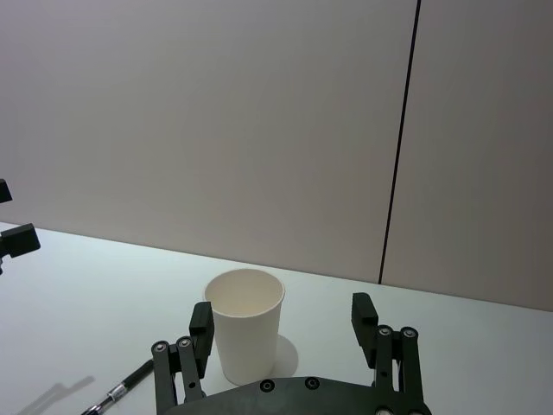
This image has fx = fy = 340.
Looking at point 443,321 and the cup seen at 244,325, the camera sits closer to the cup seen at 244,325.
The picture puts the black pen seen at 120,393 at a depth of 387mm.
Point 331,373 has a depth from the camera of 416mm.
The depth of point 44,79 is 594mm.
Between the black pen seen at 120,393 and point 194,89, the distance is 426mm.
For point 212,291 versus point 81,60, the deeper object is point 81,60.
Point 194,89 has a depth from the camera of 529mm.
